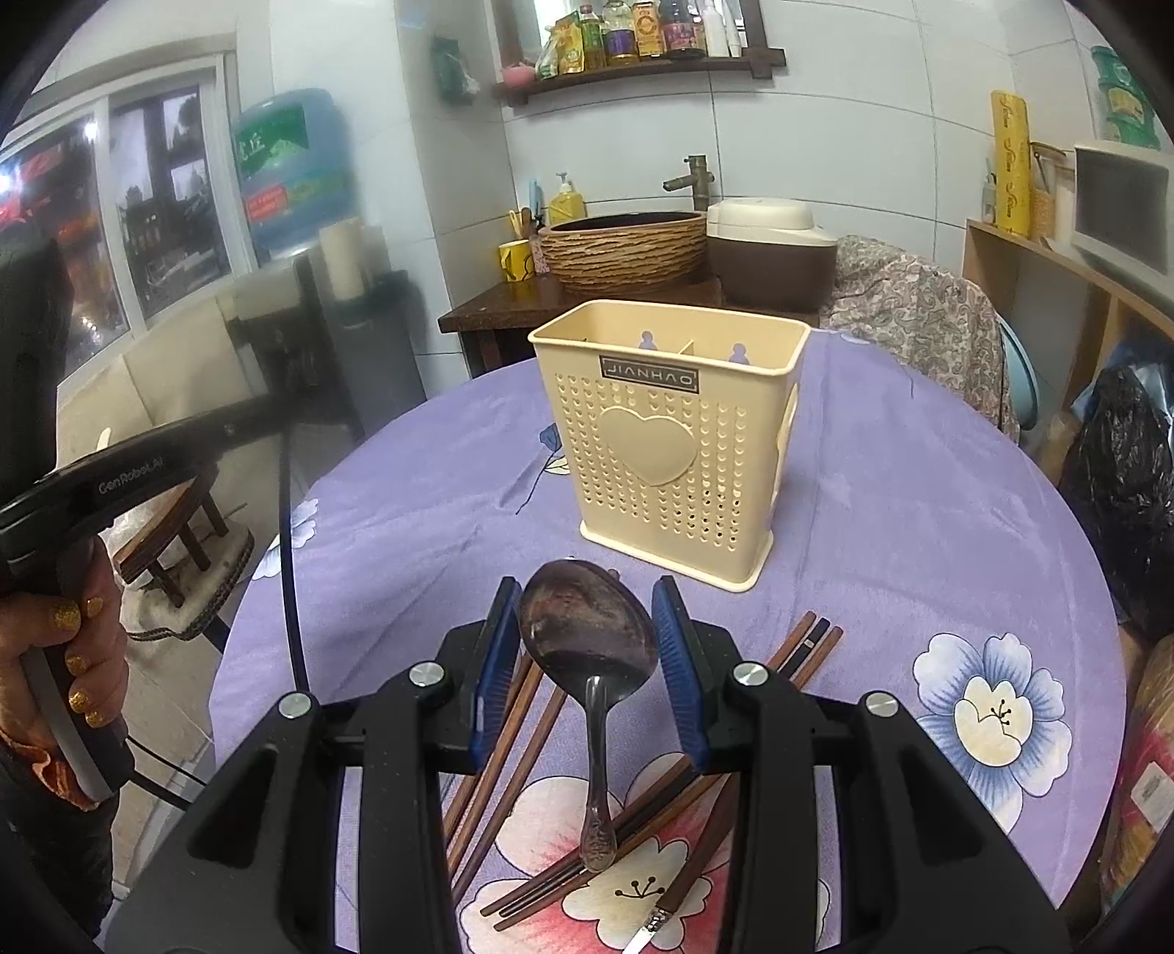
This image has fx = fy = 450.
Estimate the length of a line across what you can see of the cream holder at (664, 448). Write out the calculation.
Actual size: about 16.6 cm
Edges: (632, 556), (674, 305)
Size in pixels = sqrt((674 - 632)^2 + (556 - 305)^2) = 254 px
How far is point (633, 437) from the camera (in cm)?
23.9
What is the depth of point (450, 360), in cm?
108.0
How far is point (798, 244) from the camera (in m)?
0.58
